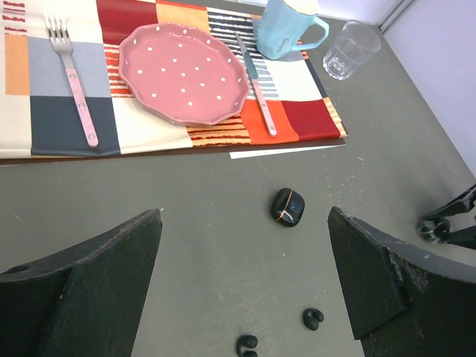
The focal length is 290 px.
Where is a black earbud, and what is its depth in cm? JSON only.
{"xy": [313, 316], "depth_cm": 36.1}
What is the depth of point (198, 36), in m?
0.48
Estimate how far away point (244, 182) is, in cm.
41.3
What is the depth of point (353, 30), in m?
0.58
